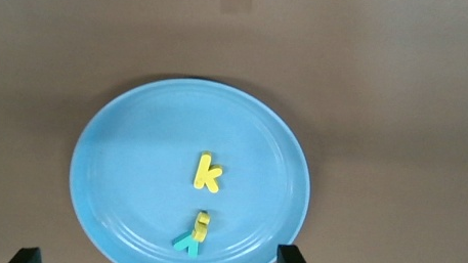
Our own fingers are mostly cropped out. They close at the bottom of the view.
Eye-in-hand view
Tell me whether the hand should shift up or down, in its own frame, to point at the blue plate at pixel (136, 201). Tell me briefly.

Move the gripper down.

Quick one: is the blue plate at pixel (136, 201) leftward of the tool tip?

Yes

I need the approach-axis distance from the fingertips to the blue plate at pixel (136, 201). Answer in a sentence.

The gripper's remaining advance to be level with the blue plate at pixel (136, 201) is 189 millimeters.

